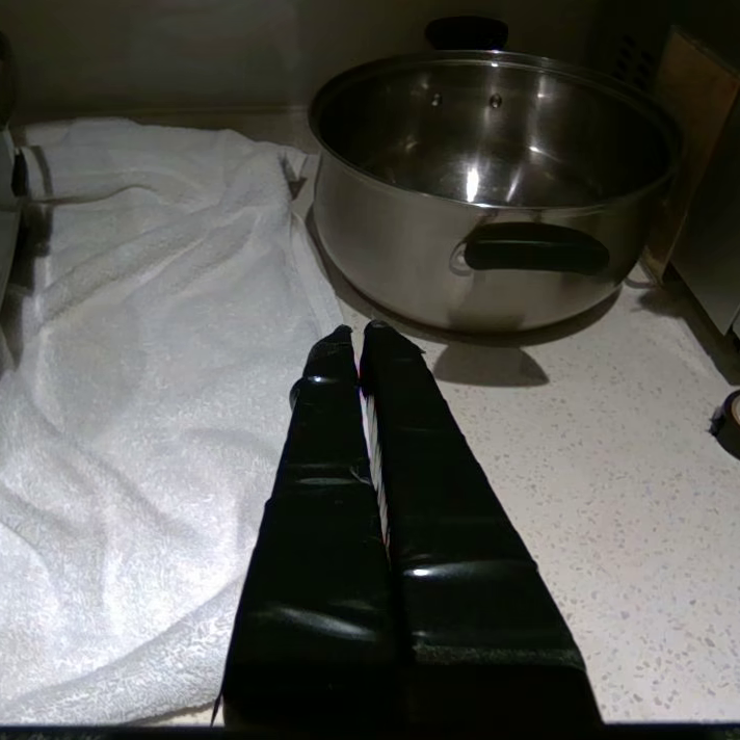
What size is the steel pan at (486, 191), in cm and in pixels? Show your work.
True size ≈ 22.3 cm
Edge pixels: (314, 191), (667, 191)
Size in pixels = 667 − 314 = 353 px
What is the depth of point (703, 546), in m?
0.36
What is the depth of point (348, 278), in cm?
47.8
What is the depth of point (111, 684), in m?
0.28
